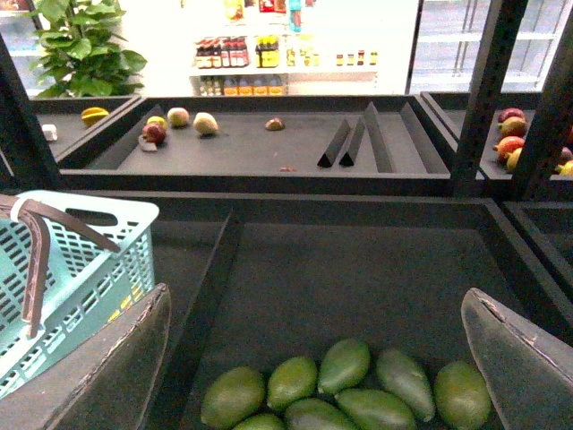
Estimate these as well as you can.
gripper-frame vertical shift to the avocado seen at [374, 409] (cm; positive means down) ... +35.5
range to the basket seen at [94, 282] from gripper tips (cm) ... 40.4
the avocado seen at [374, 409] left or right of hand ... right
the avocado seen at [374, 409] forward offset from the fingertips along the tool axis (cm) ... 18.6
